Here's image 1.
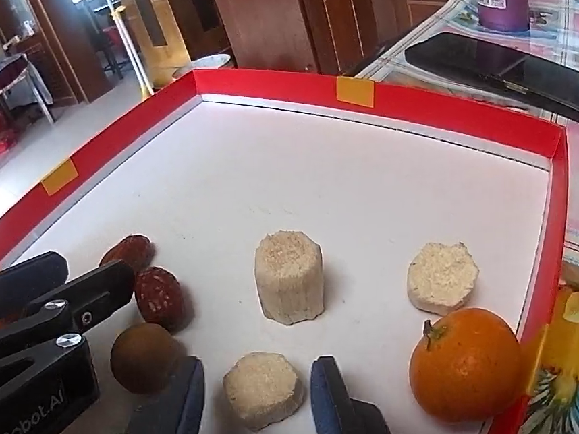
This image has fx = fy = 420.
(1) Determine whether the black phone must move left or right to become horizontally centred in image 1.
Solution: left
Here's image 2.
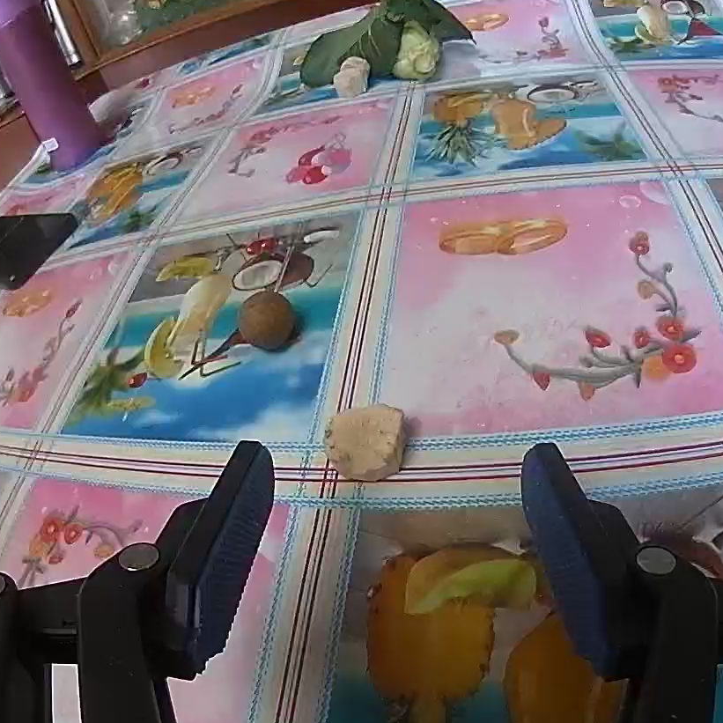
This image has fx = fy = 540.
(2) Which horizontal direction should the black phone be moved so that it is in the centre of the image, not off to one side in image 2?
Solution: right
